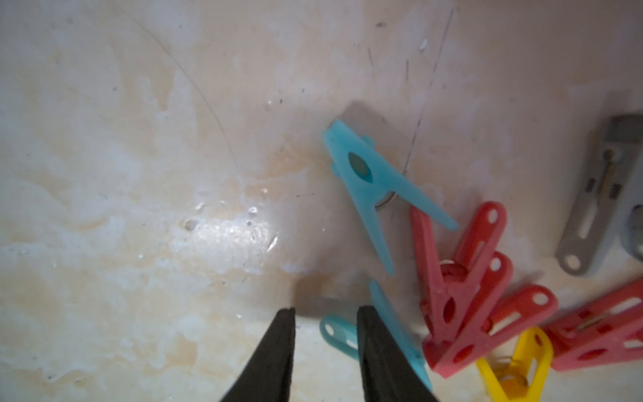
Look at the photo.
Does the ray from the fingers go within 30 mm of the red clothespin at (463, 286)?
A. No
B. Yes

A. No

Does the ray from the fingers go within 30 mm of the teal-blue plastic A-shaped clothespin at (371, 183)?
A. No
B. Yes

A. No

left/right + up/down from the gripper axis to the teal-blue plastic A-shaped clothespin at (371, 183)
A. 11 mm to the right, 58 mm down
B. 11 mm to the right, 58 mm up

B. 11 mm to the right, 58 mm up

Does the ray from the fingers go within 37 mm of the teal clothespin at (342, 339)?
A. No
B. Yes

B. Yes

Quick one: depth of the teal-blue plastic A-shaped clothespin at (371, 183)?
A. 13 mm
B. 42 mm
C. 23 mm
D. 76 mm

D. 76 mm

